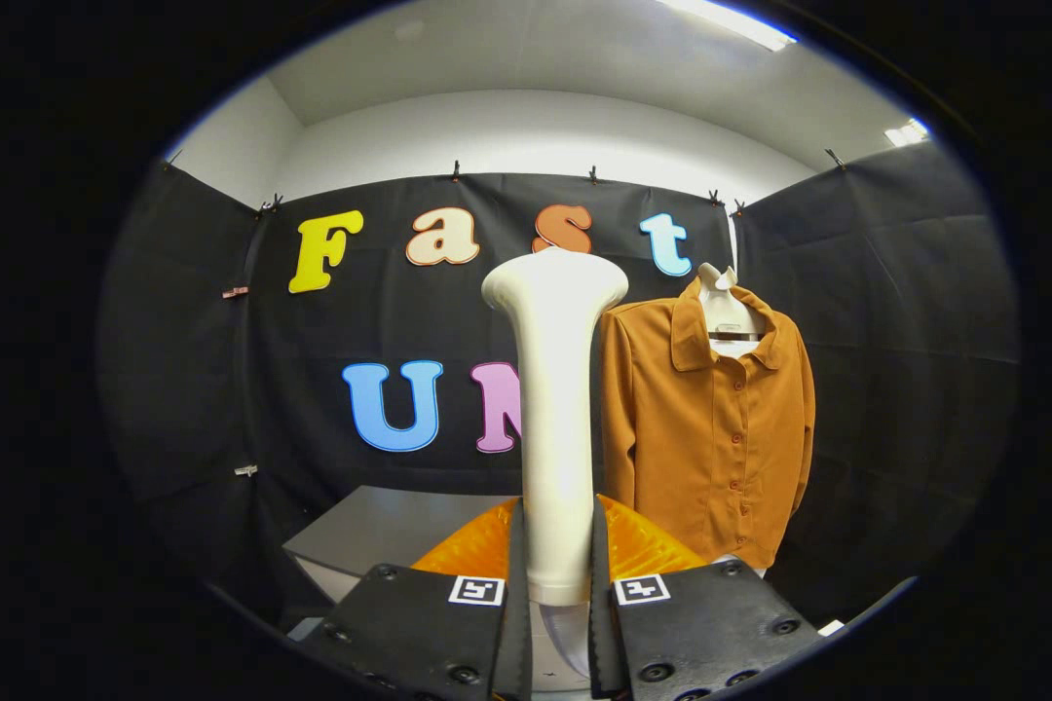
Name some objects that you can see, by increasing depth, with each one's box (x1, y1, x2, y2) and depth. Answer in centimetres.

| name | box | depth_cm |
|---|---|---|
| brown button-up shirt | [601, 278, 815, 568] | 45.6 |
| white mannequin torso | [698, 263, 767, 358] | 48.8 |
| yellow letter F | [288, 210, 363, 294] | 76.0 |
| blue letter U | [342, 360, 443, 452] | 82.7 |
| purple letter N | [470, 362, 521, 453] | 94.2 |

